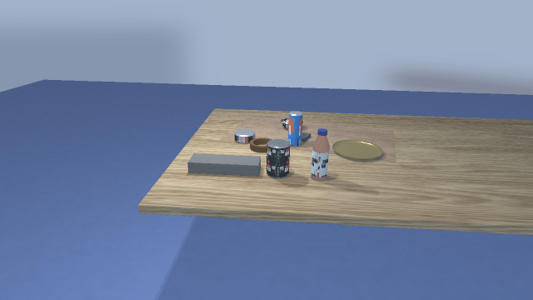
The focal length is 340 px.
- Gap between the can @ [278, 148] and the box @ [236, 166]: 0.02 metres
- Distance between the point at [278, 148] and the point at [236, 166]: 0.15 metres
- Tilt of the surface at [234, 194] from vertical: 90 degrees
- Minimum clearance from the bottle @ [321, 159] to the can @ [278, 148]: 0.07 metres
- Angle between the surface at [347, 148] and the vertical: 90 degrees
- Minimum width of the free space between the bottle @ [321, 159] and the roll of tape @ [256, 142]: 0.23 metres
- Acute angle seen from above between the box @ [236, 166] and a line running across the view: 4 degrees
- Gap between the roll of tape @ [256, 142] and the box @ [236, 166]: 0.12 metres
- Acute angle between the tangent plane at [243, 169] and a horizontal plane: 89 degrees
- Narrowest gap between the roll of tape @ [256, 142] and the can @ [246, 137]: 0.02 metres
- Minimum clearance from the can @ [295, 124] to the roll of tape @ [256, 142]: 0.05 metres
